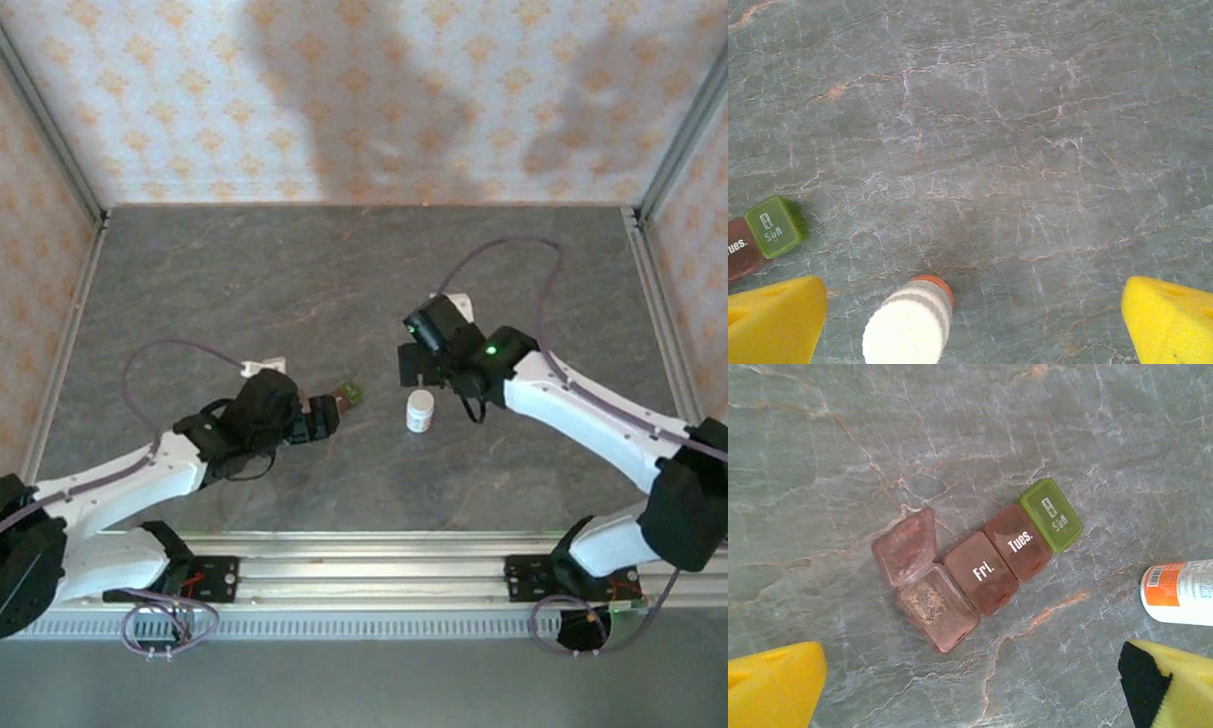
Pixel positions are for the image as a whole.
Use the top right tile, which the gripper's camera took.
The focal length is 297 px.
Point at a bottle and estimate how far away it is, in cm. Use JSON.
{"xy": [910, 326], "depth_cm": 14.9}
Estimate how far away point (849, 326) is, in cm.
22.6
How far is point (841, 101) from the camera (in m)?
0.26
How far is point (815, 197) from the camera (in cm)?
24.2
